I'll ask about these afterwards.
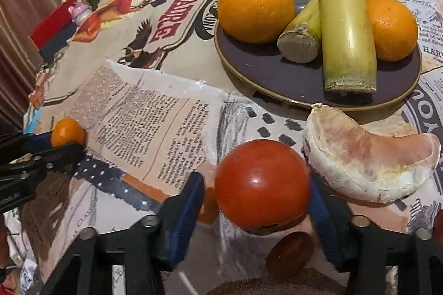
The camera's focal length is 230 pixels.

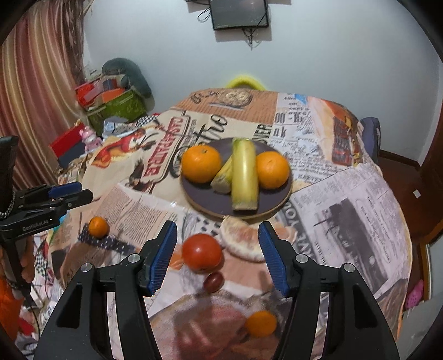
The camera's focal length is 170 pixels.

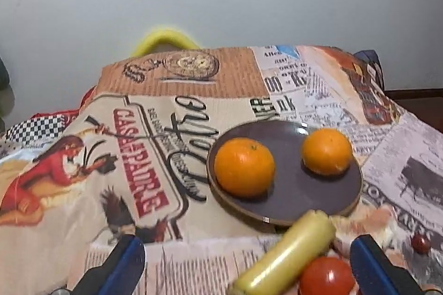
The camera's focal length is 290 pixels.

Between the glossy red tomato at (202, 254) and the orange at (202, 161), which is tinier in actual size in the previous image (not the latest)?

the glossy red tomato

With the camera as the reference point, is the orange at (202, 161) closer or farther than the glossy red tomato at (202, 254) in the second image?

farther

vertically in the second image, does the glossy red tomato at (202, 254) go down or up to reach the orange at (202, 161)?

up

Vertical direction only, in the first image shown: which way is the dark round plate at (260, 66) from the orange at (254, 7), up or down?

down

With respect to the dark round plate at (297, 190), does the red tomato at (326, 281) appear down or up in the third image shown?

down

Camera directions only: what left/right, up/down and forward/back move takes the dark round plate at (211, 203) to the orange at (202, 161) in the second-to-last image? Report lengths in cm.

1.4 cm left, 6.3 cm up, 0.1 cm forward

